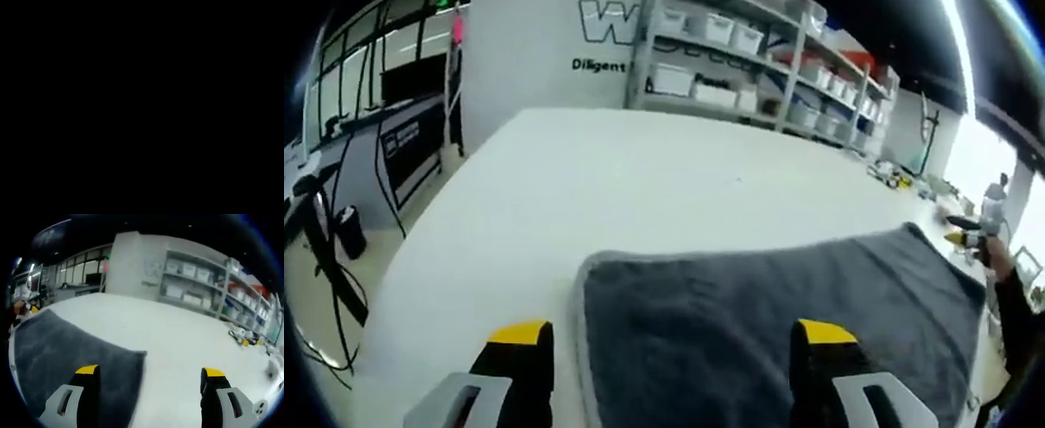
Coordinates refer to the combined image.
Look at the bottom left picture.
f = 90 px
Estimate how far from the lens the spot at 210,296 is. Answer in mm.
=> 2158 millimetres
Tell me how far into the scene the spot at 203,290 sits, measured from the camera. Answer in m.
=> 2.17 metres
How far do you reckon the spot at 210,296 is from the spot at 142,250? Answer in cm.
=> 237 centimetres
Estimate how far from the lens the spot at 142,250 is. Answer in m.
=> 2.07 metres
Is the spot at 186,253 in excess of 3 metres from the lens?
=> no
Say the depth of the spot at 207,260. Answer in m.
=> 1.35 metres
